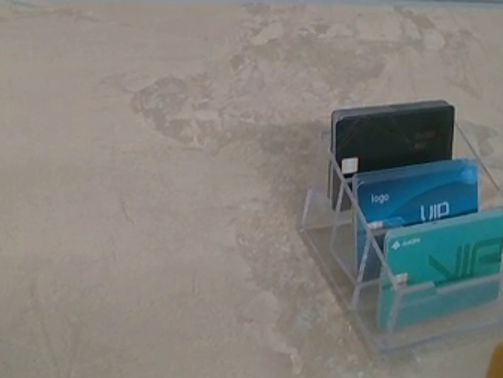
Is the black credit card near column 408, row 133 on the left-hand side of the gripper? no
Which way should the gripper move sideways to get away from the blue card near column 435, row 190, left or right? left
Is the teal card near column 445, row 253 farther than 8 inches from the gripper's fingertips by straight-line distance? yes
Hey, if I nudge the gripper 5.2 inches forward, are the fingertips going to end up short of the black credit card near column 408, row 133? yes
Will moving the gripper forward by 20 inches overshoot the blue card near column 435, row 190 at the fingertips? yes
